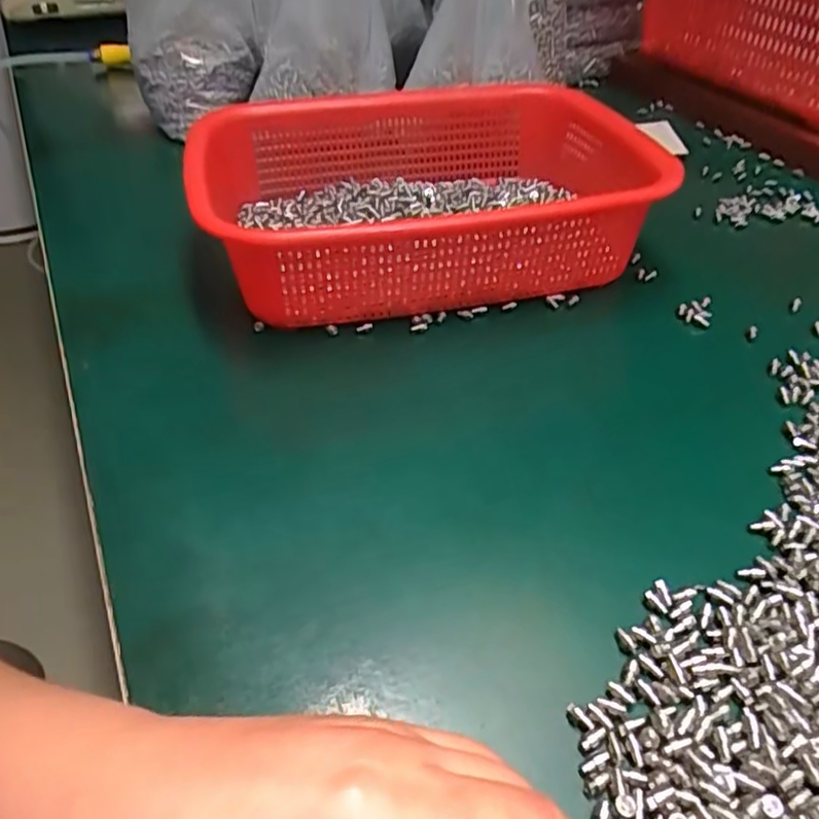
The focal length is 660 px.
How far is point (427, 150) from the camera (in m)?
0.404
